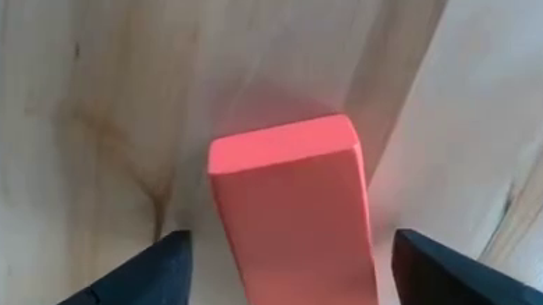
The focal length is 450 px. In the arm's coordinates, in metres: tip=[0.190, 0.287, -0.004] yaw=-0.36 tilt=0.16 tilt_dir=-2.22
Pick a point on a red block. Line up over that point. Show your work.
Red block: pixel (284, 169)
Going straight down, the gripper lands at: (298, 247)
Offset right in the image ≈ -0.005 m
Offset up in the image ≈ 0.028 m
Image right, in the arm's axes = (cos(yaw), sin(yaw)) = (cos(-0.36), sin(-0.36)) = (0.936, -0.352)
Image up, in the arm's axes = (-sin(yaw), cos(yaw)) = (0.352, 0.936)
Move = offset right × image right + offset up × image up = -0.005 × (0.936, -0.352) + 0.028 × (0.352, 0.936) = (0.005, 0.028) m
New position = tip + move = (0.190, 0.287) + (0.005, 0.028) = (0.195, 0.315) m
Length of the move = √(0.005² + 0.028²) = 0.028 m
Lined up before the move (within 0.02 m)? 0.028 ≥ 0.02, so no
